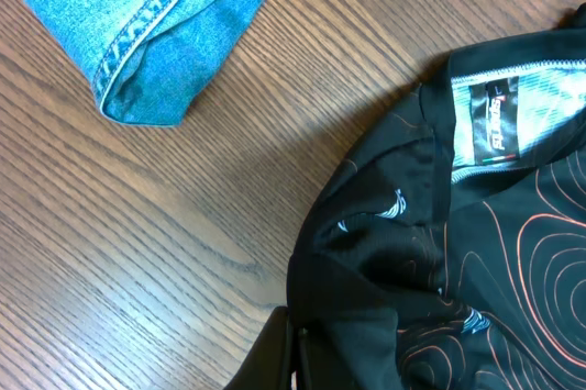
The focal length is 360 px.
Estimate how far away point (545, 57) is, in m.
0.201
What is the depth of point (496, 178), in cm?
22.2
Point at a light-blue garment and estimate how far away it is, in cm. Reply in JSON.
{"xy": [147, 47], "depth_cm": 19.6}
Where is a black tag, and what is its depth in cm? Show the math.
Position in the image: (495, 95)
Edges: (493, 81), (496, 161)
Size in pixels = √((496 - 493)² + (161 - 81)²) = 80 px
True size ≈ 4.8 cm
Depth = focal length · true size / size in pixels = 360 · 4.8 / 80 = 21.6 cm
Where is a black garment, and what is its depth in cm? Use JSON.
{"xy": [467, 280], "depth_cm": 22.5}
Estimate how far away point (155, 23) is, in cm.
18.0
